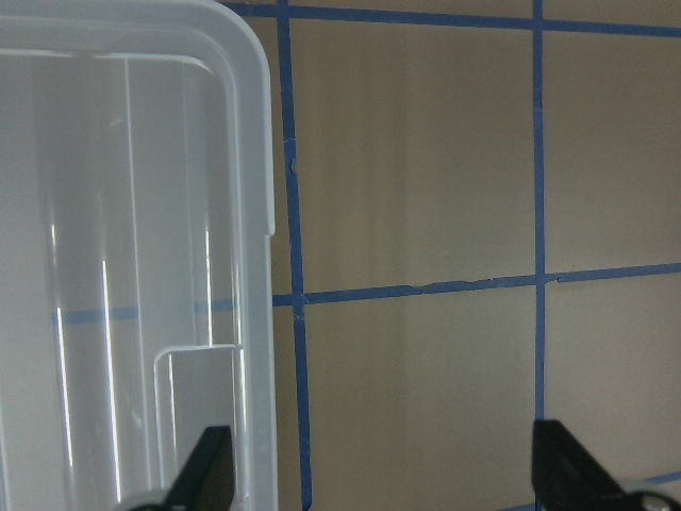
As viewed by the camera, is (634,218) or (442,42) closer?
(442,42)

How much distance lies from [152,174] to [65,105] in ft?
0.26

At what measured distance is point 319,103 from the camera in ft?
1.36

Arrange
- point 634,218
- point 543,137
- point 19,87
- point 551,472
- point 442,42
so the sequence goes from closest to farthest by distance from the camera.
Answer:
point 551,472 < point 19,87 < point 442,42 < point 543,137 < point 634,218

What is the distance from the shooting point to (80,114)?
375mm

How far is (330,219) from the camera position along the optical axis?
428 millimetres

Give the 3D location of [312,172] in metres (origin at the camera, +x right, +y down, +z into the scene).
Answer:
(-0.026, -0.070, 0.420)

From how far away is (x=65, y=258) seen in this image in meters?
0.38

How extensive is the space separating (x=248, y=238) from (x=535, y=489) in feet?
0.49

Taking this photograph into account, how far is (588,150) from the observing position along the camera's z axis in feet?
1.57

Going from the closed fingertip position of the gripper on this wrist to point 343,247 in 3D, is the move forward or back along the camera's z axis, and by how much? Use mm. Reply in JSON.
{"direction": "forward", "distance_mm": 273}

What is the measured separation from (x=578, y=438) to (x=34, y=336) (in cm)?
51.8

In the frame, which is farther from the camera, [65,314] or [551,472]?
[65,314]

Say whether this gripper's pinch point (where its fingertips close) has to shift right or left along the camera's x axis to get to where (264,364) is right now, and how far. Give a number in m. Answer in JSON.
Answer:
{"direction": "left", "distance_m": 0.048}

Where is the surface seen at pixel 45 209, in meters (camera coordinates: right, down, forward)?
(-0.227, -0.035, 0.377)

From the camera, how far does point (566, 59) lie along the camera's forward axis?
1.513 ft

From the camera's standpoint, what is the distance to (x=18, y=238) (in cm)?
37.5

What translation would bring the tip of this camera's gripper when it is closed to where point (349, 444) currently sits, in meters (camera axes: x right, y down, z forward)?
(-0.005, 0.116, 0.296)

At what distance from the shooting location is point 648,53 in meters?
0.48

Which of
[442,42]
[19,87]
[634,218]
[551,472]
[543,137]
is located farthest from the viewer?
[634,218]

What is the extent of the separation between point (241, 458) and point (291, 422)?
194mm

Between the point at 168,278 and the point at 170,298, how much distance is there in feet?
0.06

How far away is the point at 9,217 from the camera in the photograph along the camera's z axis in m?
0.37

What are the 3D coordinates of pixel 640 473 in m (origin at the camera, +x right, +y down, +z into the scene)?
(0.326, 0.239, 0.539)

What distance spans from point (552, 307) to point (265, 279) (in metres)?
0.36

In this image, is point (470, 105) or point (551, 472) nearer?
point (551, 472)

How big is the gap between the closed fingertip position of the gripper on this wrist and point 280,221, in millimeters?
280
